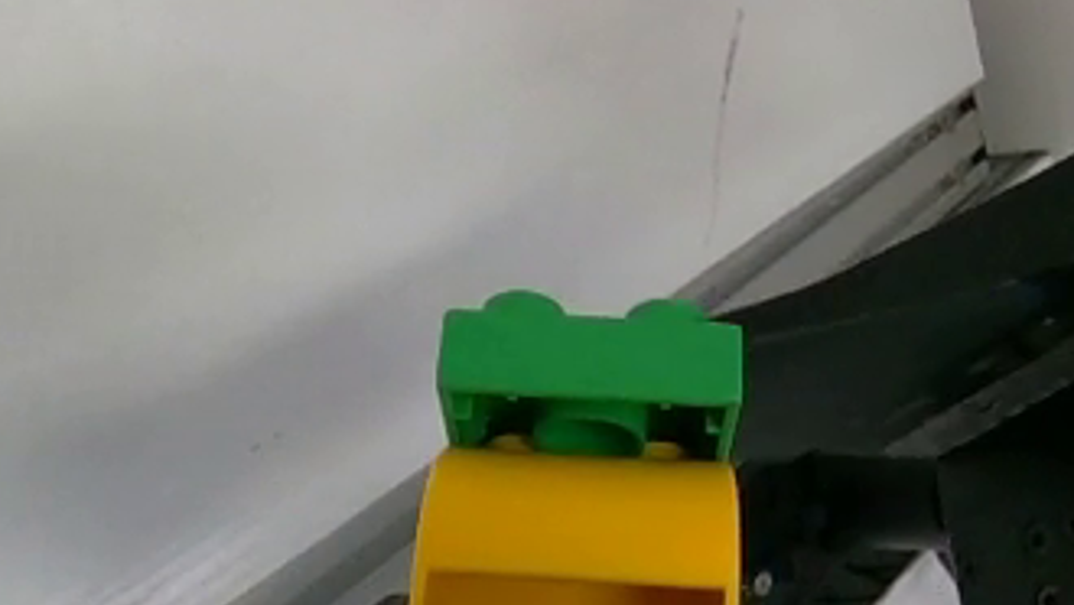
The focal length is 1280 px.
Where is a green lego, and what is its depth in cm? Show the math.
Position in the image: (548, 375)
Edges: (441, 365), (740, 385)
Size in the image = sqrt((740 - 441)^2 + (385 - 365)^2) = 300 px
Physical size ≈ 3.1 cm
Distance = focal length * physical size / size in the image = 1280 * 3.1 / 300 = 13.2 cm
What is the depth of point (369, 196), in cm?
37.9
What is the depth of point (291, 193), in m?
0.359
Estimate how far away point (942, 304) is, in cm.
16.1
